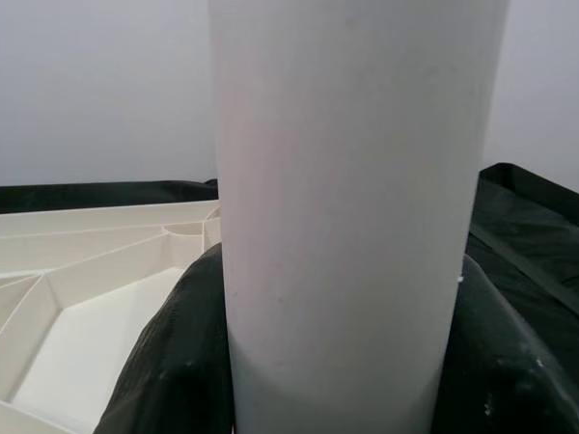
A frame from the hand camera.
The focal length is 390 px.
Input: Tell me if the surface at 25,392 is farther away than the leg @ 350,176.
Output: yes
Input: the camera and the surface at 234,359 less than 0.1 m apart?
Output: yes
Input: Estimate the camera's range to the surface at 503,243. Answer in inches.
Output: I'd say 17.3 in.
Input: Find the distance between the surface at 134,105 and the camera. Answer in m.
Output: Somewhere near 0.473 m.
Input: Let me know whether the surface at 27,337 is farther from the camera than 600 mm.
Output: no
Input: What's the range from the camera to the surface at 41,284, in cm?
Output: Its depth is about 28.8 cm.
